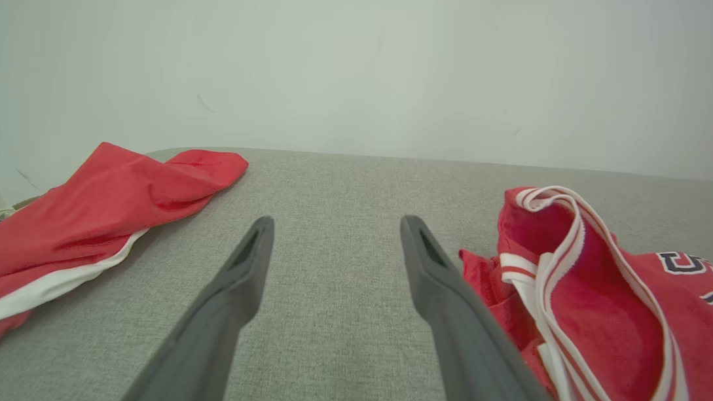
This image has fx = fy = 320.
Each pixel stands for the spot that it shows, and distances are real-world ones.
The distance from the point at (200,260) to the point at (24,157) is 669mm.
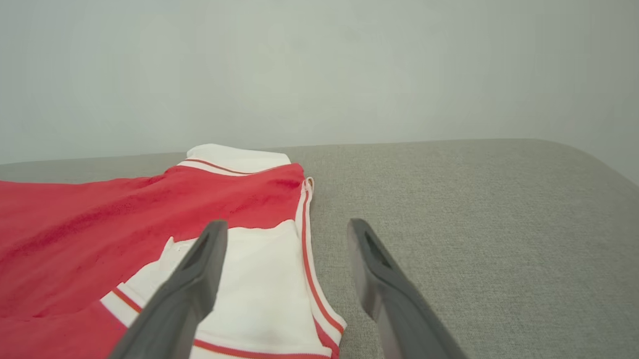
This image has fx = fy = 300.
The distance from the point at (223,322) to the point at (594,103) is 656mm.
